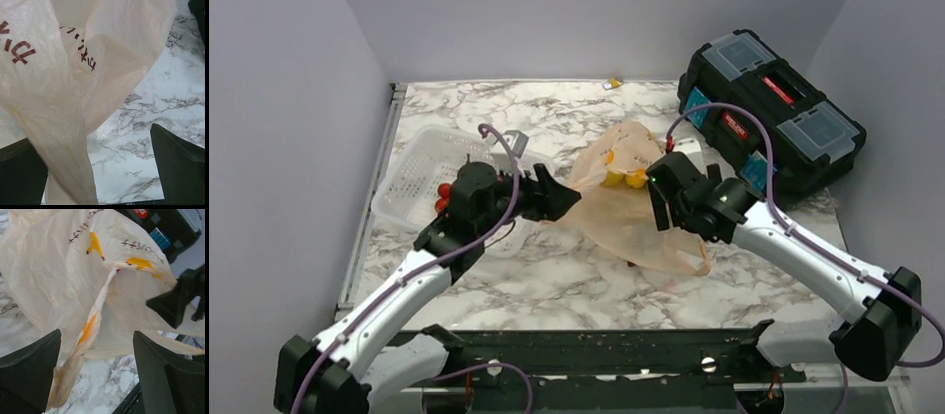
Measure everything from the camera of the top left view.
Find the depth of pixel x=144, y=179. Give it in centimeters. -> 34.6
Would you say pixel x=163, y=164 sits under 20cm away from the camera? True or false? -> true
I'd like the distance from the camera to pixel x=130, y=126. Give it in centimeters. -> 32.6
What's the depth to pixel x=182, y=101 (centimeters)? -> 34.2
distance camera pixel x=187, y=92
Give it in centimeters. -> 34.2
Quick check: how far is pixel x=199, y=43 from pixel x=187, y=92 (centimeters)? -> 9.7
